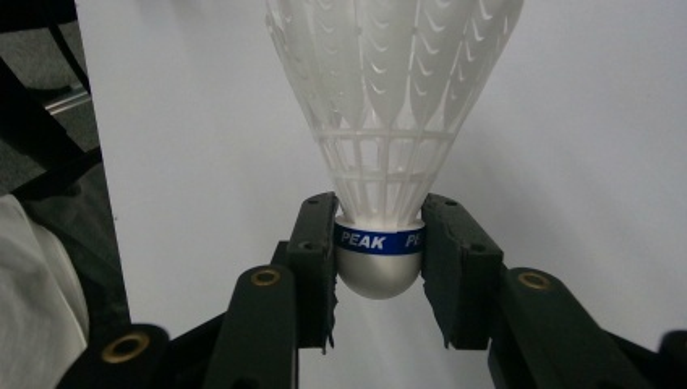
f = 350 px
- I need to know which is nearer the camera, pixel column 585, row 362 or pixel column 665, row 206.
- Pixel column 585, row 362
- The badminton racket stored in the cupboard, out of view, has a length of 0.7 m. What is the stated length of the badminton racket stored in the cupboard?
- The stated length of the badminton racket is 0.7 m.
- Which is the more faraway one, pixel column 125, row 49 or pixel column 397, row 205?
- Pixel column 125, row 49
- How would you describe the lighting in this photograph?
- Rather dim, with soft shadows
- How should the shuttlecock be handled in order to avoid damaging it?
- It should be held by its rounded base, without squeezing the flexible skirt.
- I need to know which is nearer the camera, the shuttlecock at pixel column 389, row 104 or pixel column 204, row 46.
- The shuttlecock at pixel column 389, row 104
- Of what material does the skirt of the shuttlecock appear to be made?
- Translucent white plastic
